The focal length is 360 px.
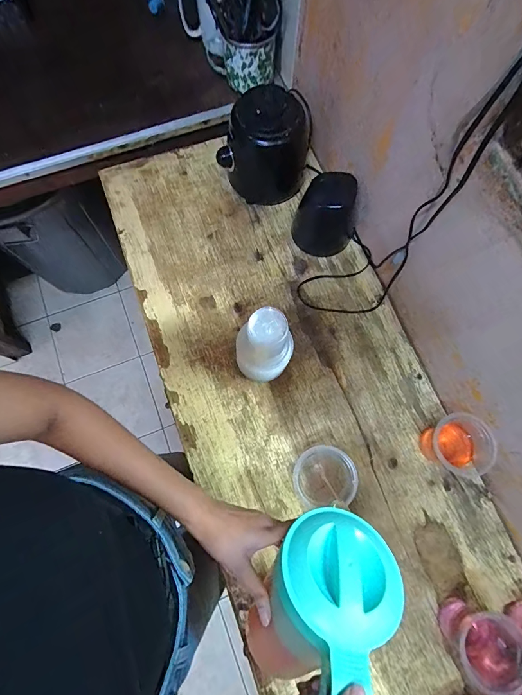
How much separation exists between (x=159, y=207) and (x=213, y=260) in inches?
6.42

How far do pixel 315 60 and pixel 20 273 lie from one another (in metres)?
1.328

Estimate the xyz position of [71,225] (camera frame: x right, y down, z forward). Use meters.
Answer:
(-0.556, -0.358, 1.058)

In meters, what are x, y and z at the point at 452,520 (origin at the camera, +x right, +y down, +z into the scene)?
(0.305, 0.276, 0.576)

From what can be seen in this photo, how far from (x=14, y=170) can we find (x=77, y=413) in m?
0.592

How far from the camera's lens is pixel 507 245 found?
15.63 inches

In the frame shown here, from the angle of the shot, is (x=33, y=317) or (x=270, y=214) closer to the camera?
(x=270, y=214)

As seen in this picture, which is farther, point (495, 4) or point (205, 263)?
point (205, 263)

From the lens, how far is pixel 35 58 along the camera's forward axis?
0.787 m

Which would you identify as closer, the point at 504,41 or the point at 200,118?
the point at 504,41

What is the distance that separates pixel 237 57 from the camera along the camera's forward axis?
69.3 cm

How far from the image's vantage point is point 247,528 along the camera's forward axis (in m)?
0.410

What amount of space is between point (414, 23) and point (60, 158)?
0.643m

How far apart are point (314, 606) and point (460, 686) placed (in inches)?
15.77

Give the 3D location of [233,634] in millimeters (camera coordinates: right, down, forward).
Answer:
(-91, 939, 1182)

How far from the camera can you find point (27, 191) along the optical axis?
2.461 ft

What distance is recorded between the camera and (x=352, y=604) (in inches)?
12.60

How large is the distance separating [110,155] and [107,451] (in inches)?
24.73

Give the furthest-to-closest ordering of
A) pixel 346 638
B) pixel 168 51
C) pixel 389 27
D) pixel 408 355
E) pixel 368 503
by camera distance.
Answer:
pixel 168 51 > pixel 408 355 > pixel 368 503 > pixel 389 27 > pixel 346 638

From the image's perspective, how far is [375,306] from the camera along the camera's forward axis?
67.1cm

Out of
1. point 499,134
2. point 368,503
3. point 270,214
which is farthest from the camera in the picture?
point 270,214

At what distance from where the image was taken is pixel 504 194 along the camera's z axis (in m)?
0.372

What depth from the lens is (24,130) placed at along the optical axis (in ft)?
2.574
